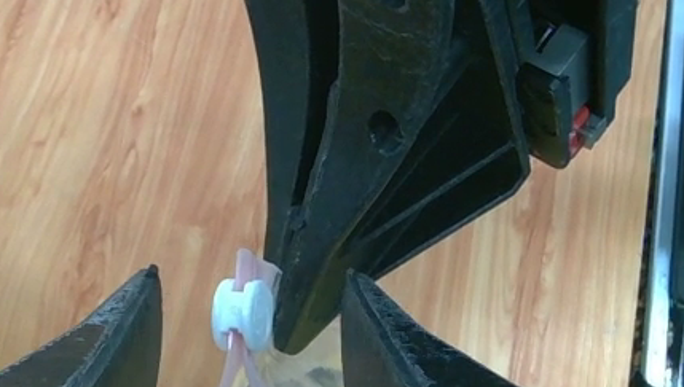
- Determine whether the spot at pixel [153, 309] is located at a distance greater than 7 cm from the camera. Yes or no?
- yes
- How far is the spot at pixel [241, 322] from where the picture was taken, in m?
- 0.144 m
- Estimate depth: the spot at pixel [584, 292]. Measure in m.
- 0.460 m
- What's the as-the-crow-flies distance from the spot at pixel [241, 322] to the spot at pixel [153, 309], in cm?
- 2.5 cm
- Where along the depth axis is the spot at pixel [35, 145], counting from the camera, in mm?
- 526 mm
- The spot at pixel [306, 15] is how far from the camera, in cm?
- 12.9 cm
